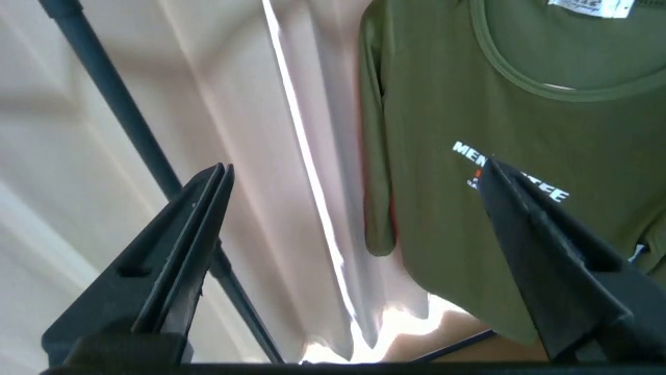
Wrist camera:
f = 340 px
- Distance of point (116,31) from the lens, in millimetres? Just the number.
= 353
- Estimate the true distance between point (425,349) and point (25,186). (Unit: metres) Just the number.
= 1.01
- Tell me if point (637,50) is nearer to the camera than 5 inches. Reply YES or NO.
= NO.
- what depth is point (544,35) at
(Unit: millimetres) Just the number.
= 271
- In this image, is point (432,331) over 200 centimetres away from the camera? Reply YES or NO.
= NO.
